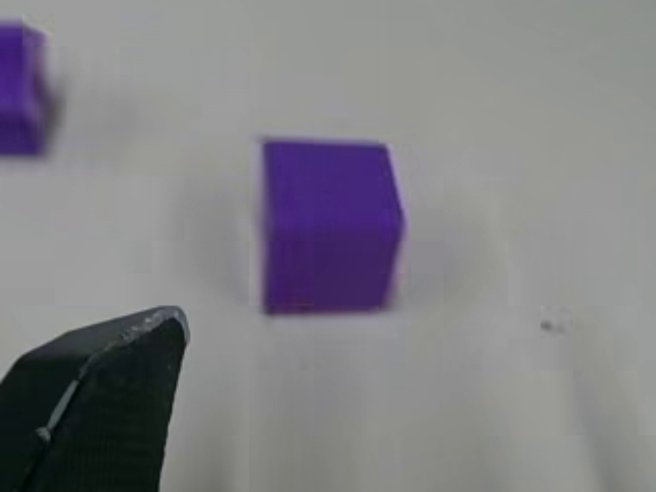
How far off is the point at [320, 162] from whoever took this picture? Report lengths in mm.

169 mm.

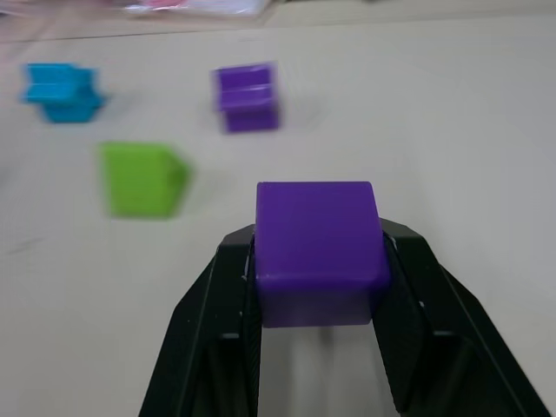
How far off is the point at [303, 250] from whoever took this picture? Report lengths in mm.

74 mm.

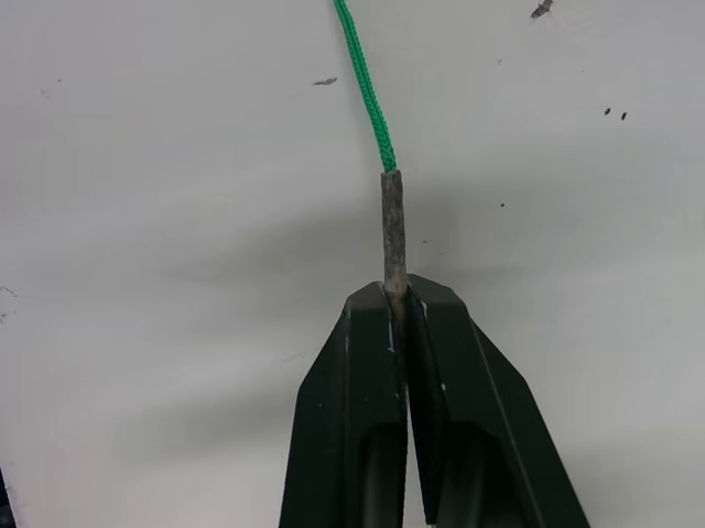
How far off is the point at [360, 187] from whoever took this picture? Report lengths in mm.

106 mm.

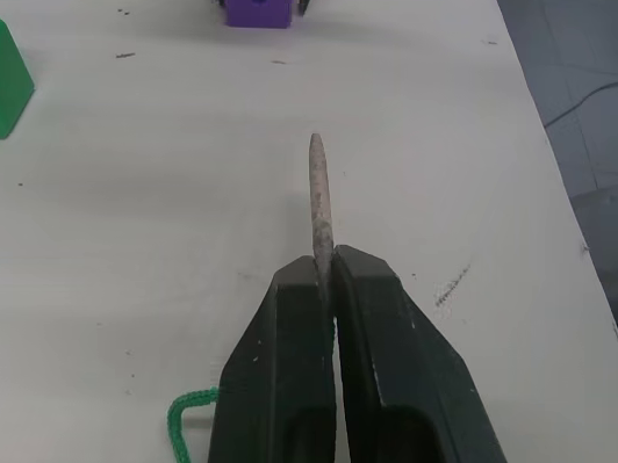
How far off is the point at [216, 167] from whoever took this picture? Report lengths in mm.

150 mm.

